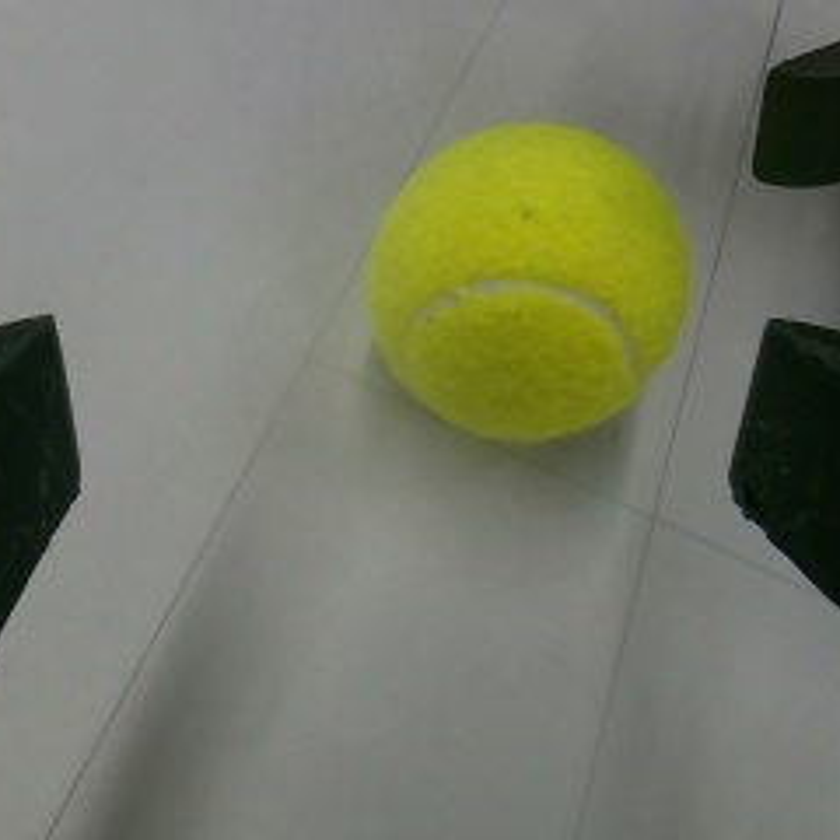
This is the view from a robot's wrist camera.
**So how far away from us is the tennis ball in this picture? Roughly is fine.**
roughly 14cm

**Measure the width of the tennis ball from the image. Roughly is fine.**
roughly 6cm

